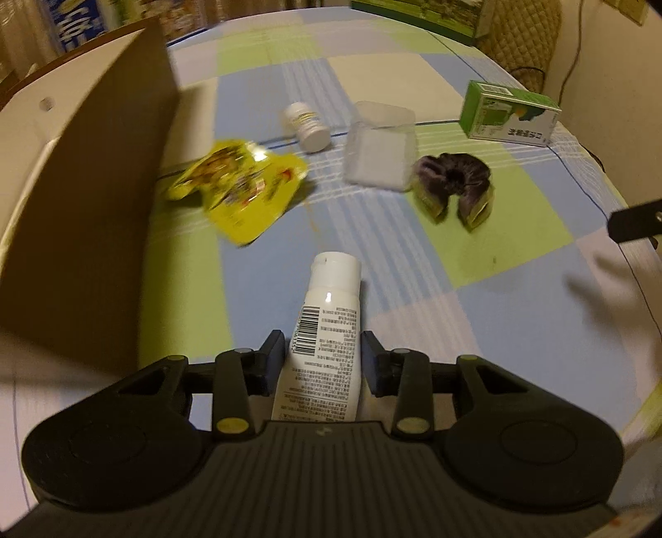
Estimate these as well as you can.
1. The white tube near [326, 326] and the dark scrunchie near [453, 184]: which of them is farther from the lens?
The dark scrunchie
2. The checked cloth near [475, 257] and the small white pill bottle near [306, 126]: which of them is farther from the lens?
The small white pill bottle
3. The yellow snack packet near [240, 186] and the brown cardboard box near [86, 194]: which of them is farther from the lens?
The yellow snack packet
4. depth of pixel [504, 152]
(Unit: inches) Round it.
10 in
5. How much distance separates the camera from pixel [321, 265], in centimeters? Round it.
16 cm
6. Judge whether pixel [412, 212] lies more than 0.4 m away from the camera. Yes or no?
No
